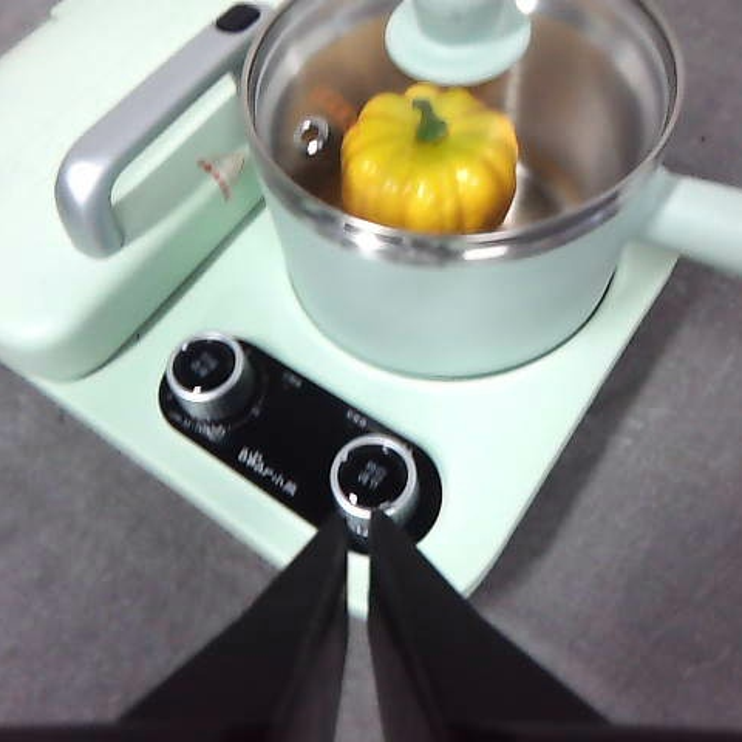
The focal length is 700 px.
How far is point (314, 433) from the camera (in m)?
0.289
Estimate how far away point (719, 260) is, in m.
0.259
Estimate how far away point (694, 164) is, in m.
0.418
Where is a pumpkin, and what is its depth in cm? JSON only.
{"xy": [432, 155], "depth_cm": 29.0}
